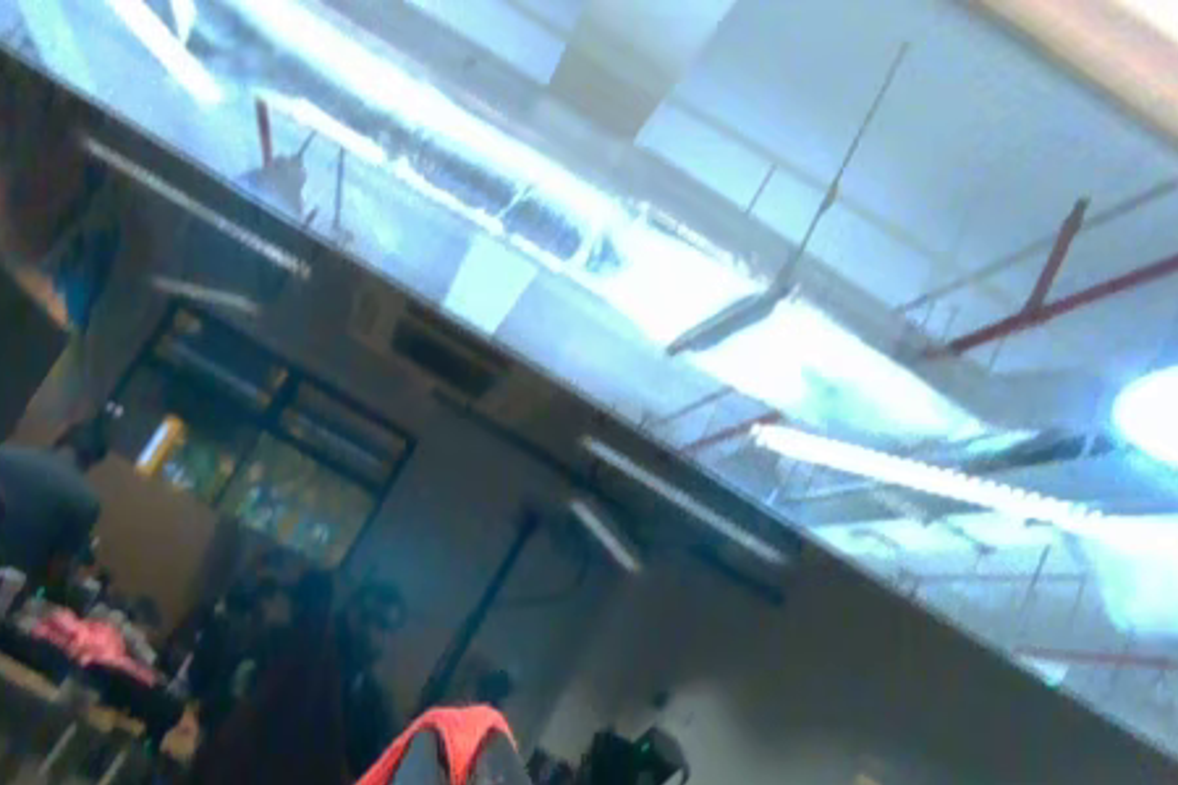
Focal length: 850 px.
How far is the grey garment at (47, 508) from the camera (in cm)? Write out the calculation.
Actual size ≈ 6.9 cm
Endpoints: (40, 451), (53, 555)
Apparent size = √((53 − 40)² + (555 − 451)²) = 105 px
Distance from the camera = focal length × actual size ÷ apparent size = 850 × 6.9 ÷ 105 = 55.9 cm
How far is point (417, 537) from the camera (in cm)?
59.5
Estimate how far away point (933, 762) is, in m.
0.623
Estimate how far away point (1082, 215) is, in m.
0.754
